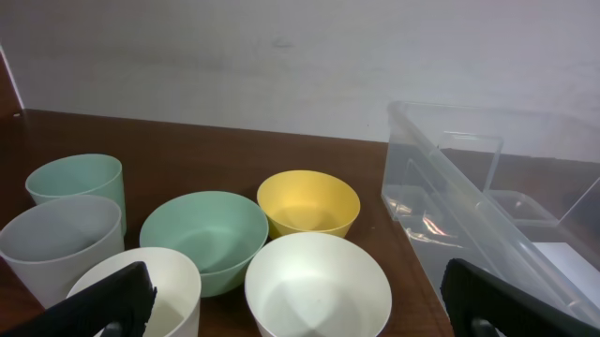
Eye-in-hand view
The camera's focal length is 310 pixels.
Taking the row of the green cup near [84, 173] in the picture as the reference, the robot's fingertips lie below it.
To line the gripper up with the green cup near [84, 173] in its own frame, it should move 222 mm to the left and 69 mm down.
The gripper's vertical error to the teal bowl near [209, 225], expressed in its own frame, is 138 mm down.
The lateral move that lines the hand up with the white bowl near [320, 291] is 19 mm to the right.
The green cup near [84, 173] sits 311 mm from the gripper's fingertips.
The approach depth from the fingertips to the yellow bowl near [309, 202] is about 277 mm.
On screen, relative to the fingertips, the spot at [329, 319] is lower.
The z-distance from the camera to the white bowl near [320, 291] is 289 mm.
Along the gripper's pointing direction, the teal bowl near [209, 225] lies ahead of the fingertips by 213 mm.
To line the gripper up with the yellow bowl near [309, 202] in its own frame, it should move 12 mm to the right and 148 mm down.
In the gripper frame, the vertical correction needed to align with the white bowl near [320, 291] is 159 mm down.
